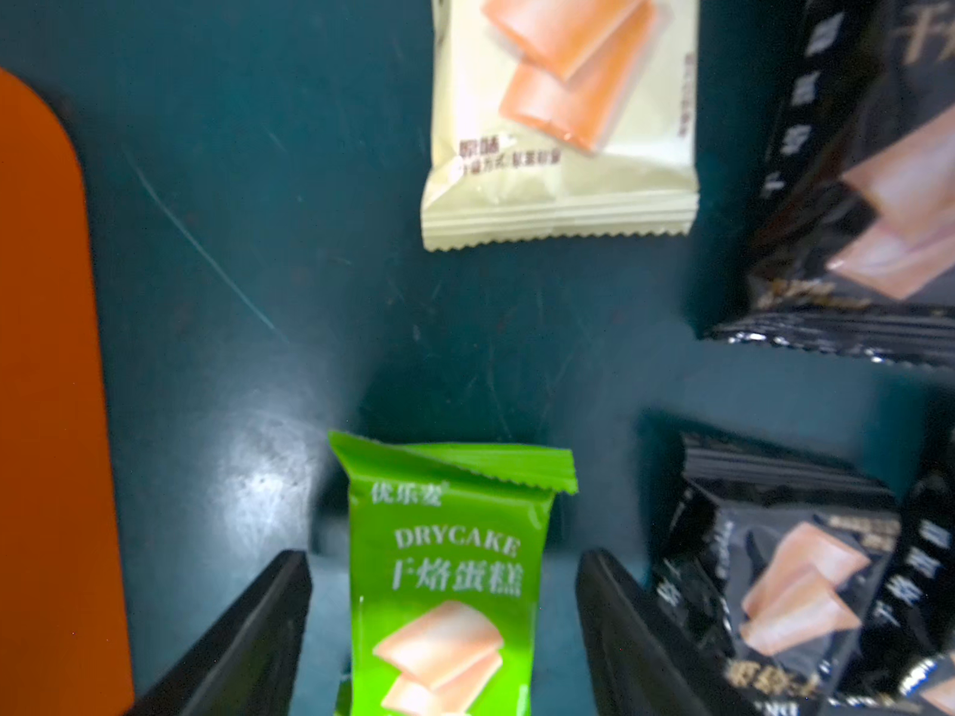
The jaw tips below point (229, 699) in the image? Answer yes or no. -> no
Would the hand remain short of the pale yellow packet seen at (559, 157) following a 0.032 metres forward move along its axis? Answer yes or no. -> no
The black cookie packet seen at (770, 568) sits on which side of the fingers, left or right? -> right
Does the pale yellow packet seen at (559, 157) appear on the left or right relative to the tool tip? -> right
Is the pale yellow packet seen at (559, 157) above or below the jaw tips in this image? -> above
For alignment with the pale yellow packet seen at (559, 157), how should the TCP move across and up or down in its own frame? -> right by 0.019 metres / up by 0.084 metres
